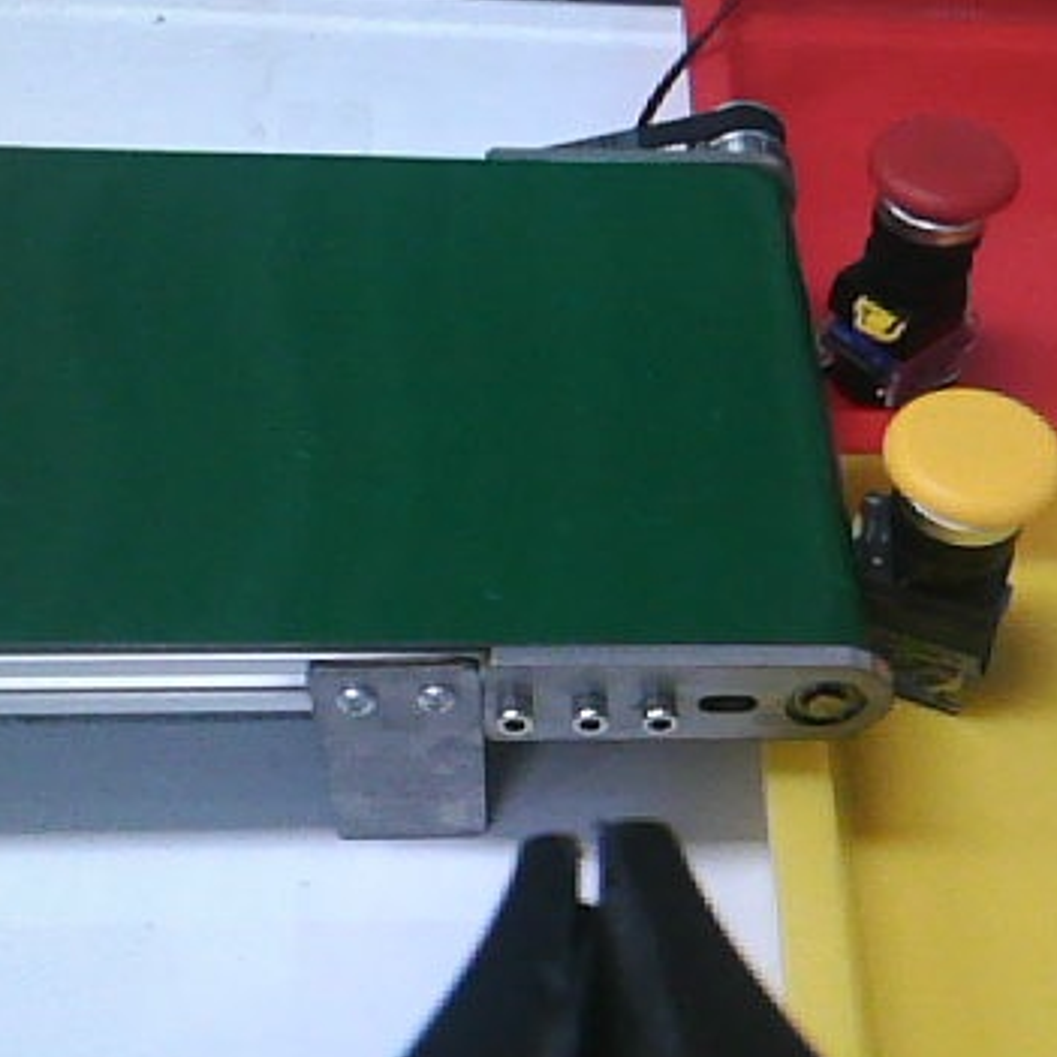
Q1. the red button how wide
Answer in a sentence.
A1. Width-wise, the red button comes in at 3.7 centimeters.

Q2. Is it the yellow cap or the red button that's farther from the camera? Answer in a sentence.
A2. Between the yellow cap and the red button, the more distant from the lens is the red button.

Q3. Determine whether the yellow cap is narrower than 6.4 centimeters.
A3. Yes

